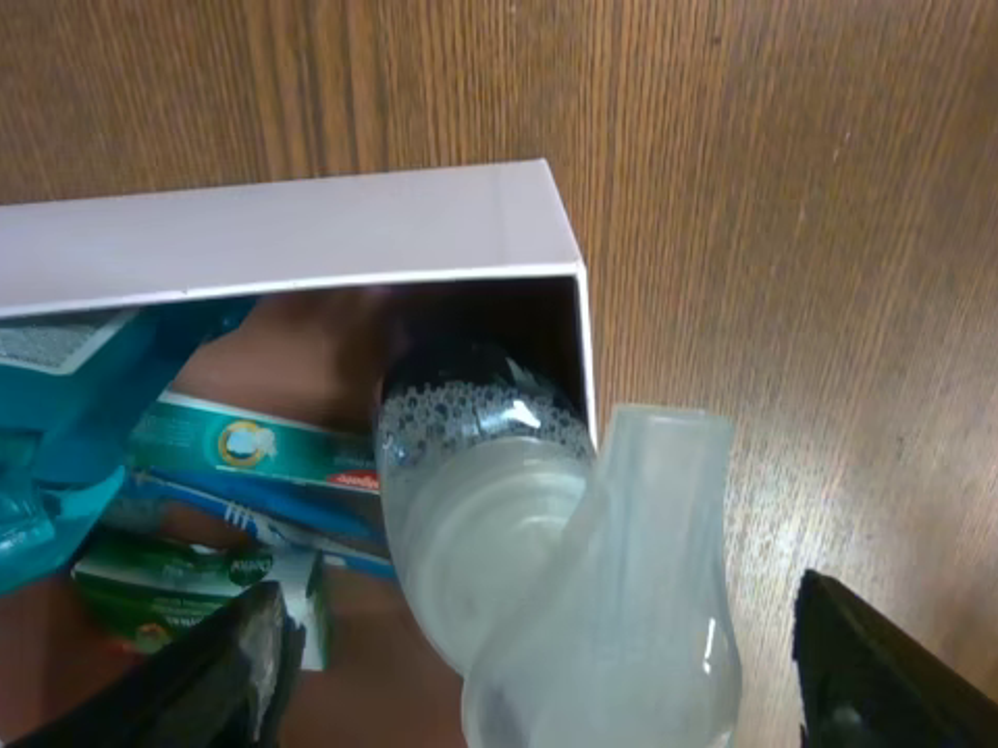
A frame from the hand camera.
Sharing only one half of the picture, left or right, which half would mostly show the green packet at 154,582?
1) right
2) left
2
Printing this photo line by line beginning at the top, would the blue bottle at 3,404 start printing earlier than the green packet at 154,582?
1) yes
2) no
1
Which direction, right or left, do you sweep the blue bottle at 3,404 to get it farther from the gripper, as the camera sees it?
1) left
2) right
1
